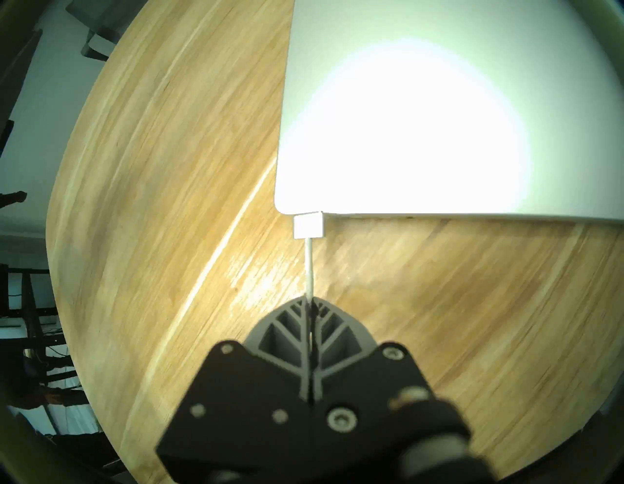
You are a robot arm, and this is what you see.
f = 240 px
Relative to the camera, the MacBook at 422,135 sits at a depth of 10.8 cm.
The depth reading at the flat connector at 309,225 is 12.0 cm.
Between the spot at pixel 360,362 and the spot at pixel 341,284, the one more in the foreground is the spot at pixel 360,362.
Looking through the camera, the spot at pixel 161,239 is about 20.3 cm away.
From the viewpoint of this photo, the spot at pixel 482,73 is 9.7 cm away.
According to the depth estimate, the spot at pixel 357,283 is 13.1 cm from the camera.
